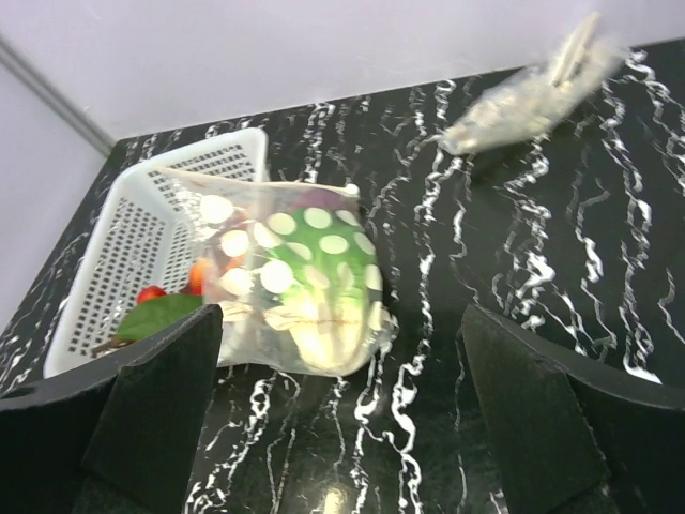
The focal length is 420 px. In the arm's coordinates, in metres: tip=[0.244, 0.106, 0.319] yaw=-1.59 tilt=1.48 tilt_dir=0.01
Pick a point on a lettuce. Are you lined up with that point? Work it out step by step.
Lettuce: pixel (321, 310)
Spot straight below the gripper: (459, 460)
Gap right in the image ≈ -0.091 m
Gap up in the image ≈ 0.116 m
Image right, in the arm's axes = (cos(yaw), sin(yaw)) = (cos(-1.59), sin(-1.59)) = (-0.019, -1.000)
Image up, in the arm's axes = (-sin(yaw), cos(yaw)) = (1.000, -0.019)
Move = gap right × image right + gap up × image up = -0.091 × (-0.019, -1.000) + 0.116 × (1.000, -0.019) = (0.118, 0.089) m
Target = tip + move = (0.244, 0.106) + (0.118, 0.089) = (0.362, 0.195) m
Distance to move = √(0.118² + 0.089²) = 0.148 m
Lined up (within 0.02 m)? 0.148 ≥ 0.02, so no
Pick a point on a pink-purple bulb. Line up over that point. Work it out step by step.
Pink-purple bulb: pixel (316, 198)
Spot straight below the gripper: (459, 460)
Gap right in the image ≈ -0.102 m
Gap up in the image ≈ 0.261 m
Image right, in the arm's axes = (cos(yaw), sin(yaw)) = (cos(-1.59), sin(-1.59)) = (-0.019, -1.000)
Image up, in the arm's axes = (-sin(yaw), cos(yaw)) = (1.000, -0.019)
Move = gap right × image right + gap up × image up = -0.102 × (-0.019, -1.000) + 0.261 × (1.000, -0.019) = (0.263, 0.097) m
Target = tip + move = (0.244, 0.106) + (0.263, 0.097) = (0.507, 0.203) m
Distance to move = √(0.263² + 0.097²) = 0.280 m
Lined up already (within 0.02 m)? 0.280 ≥ 0.02, so no
